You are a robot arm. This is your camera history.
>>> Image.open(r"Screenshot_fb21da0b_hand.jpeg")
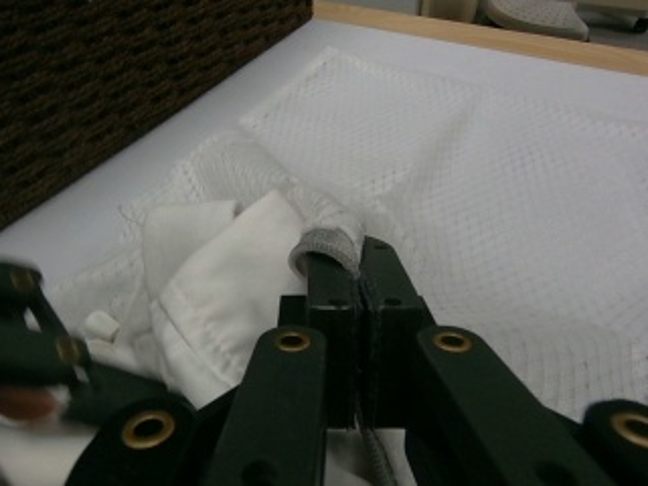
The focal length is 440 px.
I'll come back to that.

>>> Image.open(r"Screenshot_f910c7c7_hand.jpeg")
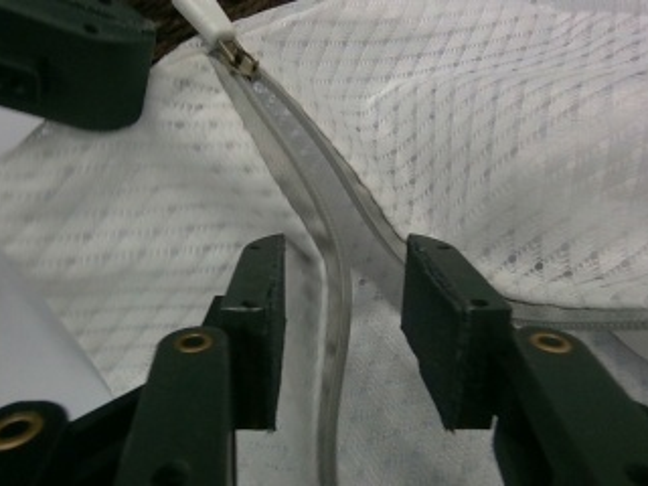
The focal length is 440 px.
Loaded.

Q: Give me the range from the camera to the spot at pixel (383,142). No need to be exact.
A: 16 centimeters.
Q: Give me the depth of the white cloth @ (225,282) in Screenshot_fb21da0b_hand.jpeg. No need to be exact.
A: 13 centimeters.
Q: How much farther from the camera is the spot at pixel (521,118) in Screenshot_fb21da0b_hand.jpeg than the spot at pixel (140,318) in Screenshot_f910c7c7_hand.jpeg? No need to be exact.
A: 17 centimeters.
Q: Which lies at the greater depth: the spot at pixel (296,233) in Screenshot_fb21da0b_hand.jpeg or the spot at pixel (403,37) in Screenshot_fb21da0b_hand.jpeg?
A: The spot at pixel (403,37) in Screenshot_fb21da0b_hand.jpeg.
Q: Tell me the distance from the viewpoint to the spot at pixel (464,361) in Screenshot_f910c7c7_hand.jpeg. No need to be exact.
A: 7 centimeters.
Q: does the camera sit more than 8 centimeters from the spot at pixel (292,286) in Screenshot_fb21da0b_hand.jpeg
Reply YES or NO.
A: YES.
